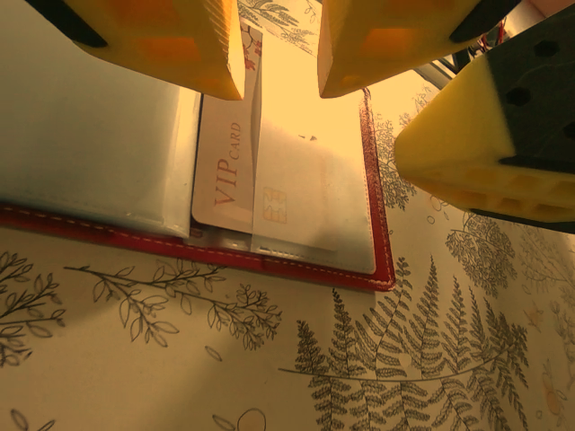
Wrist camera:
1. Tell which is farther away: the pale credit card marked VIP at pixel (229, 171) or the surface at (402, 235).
surface at (402, 235)
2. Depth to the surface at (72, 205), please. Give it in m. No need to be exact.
0.08
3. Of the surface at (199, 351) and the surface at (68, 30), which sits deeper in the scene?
surface at (199, 351)
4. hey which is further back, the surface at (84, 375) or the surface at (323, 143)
surface at (323, 143)
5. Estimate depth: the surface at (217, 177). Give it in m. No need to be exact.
0.11
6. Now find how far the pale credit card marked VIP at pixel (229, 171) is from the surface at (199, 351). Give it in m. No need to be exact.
0.05
